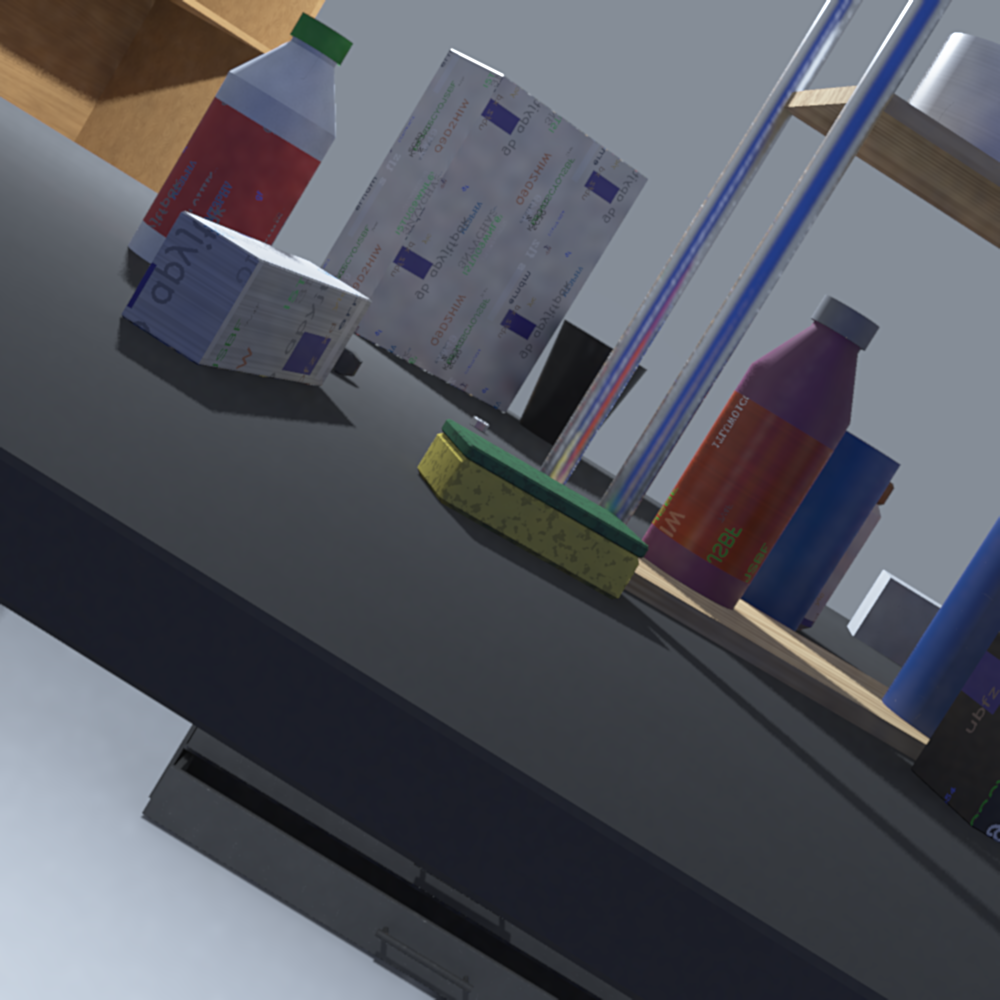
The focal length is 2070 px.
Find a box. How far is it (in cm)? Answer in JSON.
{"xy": [480, 231], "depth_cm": 142.2}
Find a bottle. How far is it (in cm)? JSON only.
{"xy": [761, 457], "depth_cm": 95.9}
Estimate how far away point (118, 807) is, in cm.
262.6
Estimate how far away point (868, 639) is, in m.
1.424
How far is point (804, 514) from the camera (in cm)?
108.0
